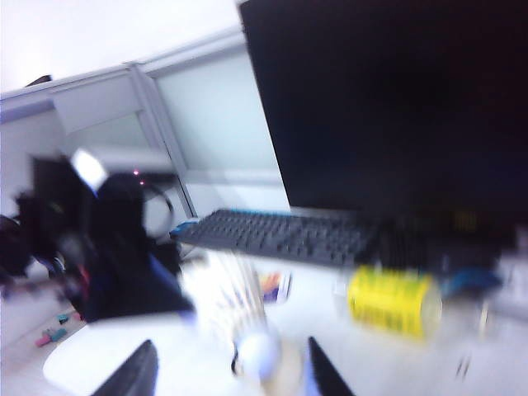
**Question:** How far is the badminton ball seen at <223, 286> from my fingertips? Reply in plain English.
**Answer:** 15.9 cm from the fingertips.

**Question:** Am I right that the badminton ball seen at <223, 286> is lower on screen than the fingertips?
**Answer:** No.

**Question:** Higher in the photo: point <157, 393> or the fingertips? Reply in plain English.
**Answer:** The fingertips are higher in the photo.

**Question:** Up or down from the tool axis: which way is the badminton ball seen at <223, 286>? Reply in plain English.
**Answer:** Go down.

